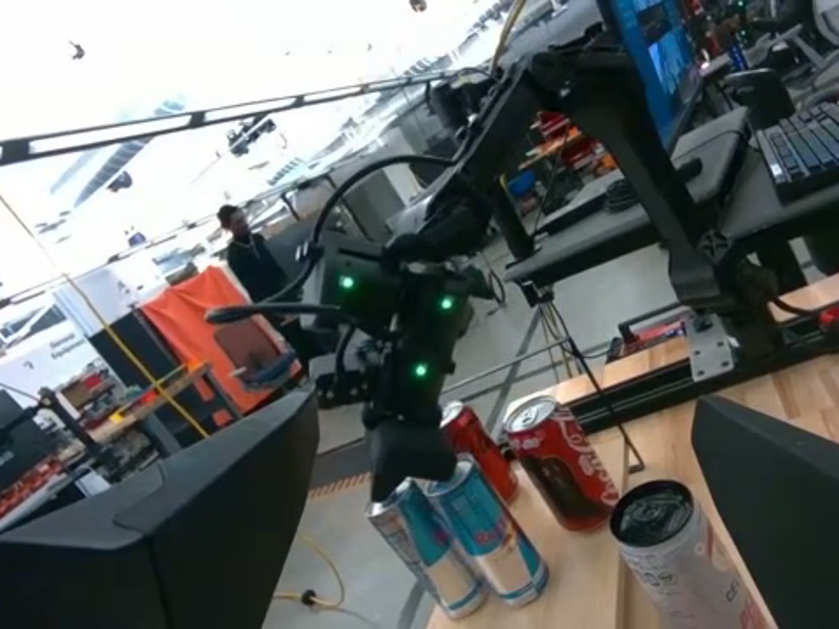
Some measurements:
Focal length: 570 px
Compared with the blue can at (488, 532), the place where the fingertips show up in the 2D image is higher.
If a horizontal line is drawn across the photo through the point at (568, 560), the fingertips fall above it.
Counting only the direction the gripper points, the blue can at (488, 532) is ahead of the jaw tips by 29.6 centimetres.
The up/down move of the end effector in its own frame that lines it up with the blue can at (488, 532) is 28.0 centimetres down.
